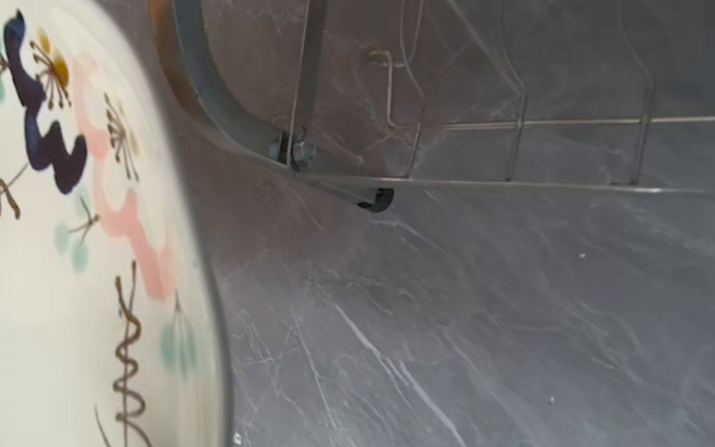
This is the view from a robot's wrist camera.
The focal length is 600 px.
Out of the spot at (153, 356) and the spot at (517, 222), closest to the camera is the spot at (153, 356).
As for the spot at (463, 429) and the spot at (12, 305), the farther away is the spot at (463, 429).
distance from the spot at (153, 356) to the spot at (12, 305) is roughly 2.6 inches
The straight-line distance between the spot at (524, 387) and the spot at (463, 429) is 1.2 inches.
As the crow flies, the spot at (475, 322) to the spot at (105, 366) is 7.2 inches.
From the viewpoint of this photo, the spot at (524, 387) is 10.5 inches away.
From the lens, the spot at (475, 322) is about 10.9 inches away.
Seen from the camera, the spot at (105, 366) lies at a depth of 4.8 inches.
